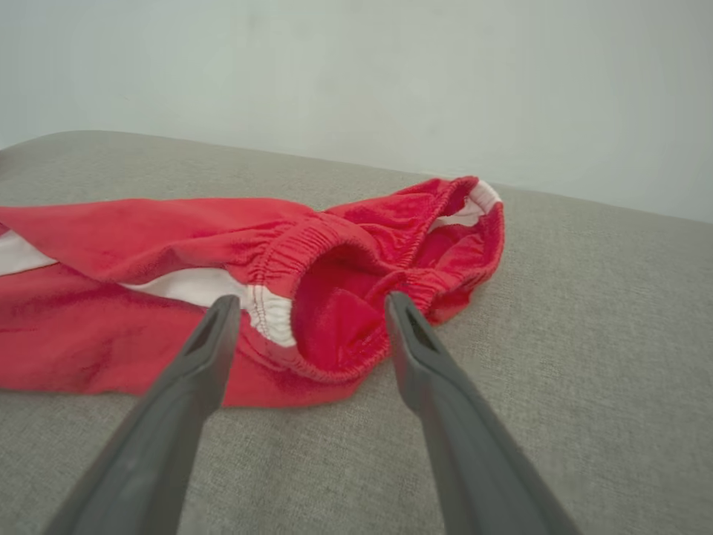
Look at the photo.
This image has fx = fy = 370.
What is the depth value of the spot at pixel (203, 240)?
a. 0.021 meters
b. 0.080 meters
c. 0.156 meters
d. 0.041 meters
c
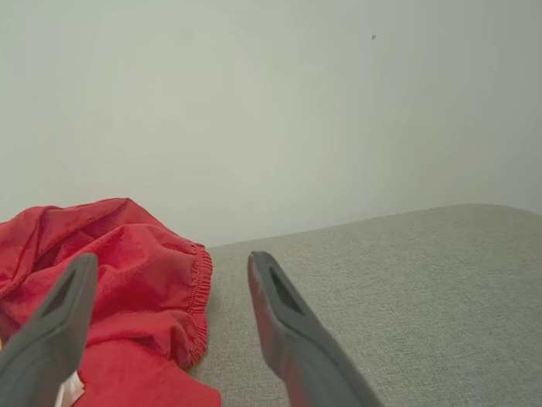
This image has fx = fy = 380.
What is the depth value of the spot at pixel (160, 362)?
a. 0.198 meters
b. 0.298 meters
a
